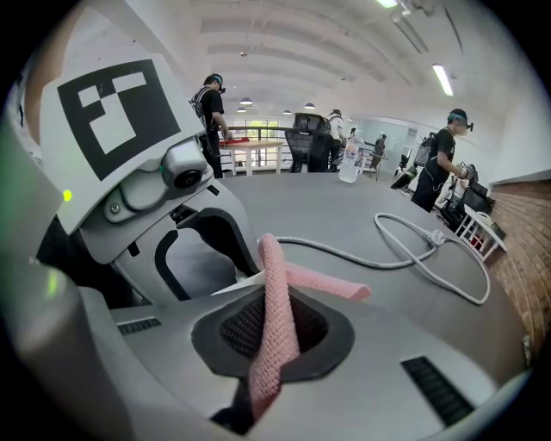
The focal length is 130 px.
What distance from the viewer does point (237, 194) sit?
331 millimetres

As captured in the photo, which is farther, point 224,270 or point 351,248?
point 351,248

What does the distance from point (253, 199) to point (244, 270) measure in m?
0.20

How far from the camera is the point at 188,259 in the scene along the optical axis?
6.30 inches

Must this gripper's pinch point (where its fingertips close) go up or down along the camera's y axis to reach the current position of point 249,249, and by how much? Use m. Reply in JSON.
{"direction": "up", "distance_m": 0.022}

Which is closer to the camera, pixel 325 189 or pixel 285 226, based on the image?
pixel 285 226

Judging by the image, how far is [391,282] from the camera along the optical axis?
140 mm

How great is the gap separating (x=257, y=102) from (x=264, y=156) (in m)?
2.77

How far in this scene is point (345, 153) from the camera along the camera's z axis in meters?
0.43

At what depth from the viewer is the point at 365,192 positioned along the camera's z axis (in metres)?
0.40

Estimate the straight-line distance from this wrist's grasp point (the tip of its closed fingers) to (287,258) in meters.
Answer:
0.07

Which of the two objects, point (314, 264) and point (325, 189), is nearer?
point (314, 264)

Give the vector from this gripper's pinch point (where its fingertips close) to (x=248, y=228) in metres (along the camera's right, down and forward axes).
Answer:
(-0.022, -0.043, 0.025)

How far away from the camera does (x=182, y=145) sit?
6.2 centimetres

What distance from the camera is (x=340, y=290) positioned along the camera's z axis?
0.11m

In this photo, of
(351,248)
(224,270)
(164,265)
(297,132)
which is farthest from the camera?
(297,132)

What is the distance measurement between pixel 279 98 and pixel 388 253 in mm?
5742

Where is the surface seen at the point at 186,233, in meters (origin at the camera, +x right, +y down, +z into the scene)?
(-0.158, 0.026, 0.199)

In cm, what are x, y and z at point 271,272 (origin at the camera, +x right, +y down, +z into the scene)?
(-0.4, 4.1, 9.5)

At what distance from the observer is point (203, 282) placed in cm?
13.6

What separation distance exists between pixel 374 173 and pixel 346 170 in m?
4.83

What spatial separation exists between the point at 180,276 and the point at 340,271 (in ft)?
0.70

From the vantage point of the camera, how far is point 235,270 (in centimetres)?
15.5

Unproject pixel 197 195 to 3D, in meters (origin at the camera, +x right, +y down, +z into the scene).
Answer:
(-0.065, -0.020, 0.096)

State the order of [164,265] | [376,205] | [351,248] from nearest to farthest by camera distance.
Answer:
[164,265], [351,248], [376,205]

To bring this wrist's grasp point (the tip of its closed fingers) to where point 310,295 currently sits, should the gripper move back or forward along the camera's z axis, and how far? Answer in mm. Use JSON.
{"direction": "back", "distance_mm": 28}

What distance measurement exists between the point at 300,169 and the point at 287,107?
4.45 meters
